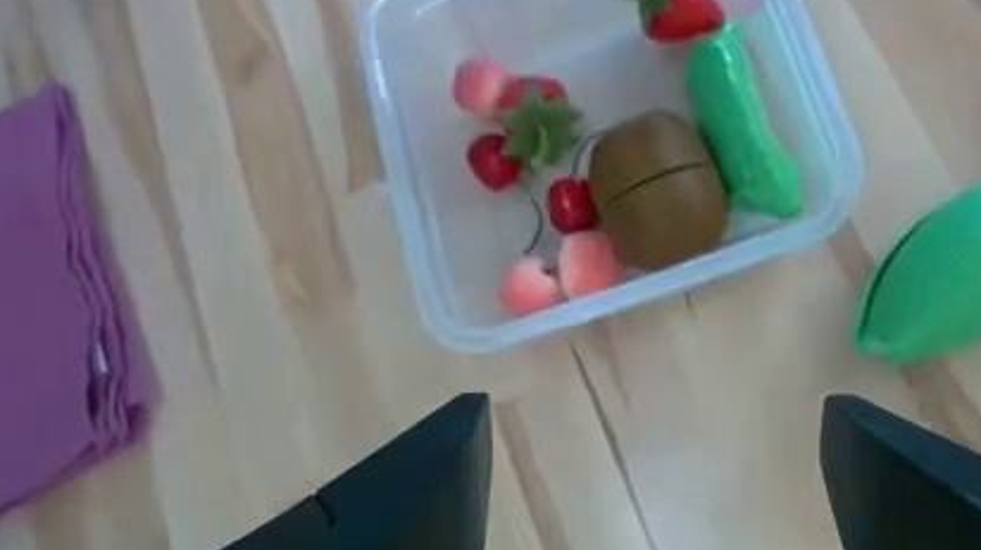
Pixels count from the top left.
With the camera held level facing south, which way from centre lies the brown kiwi-like ball, east or west? Answer: West
Taking x to grow rightward, would the offset dx = x_object - x_centre for the brown kiwi-like ball be negative or positive? Answer: Positive
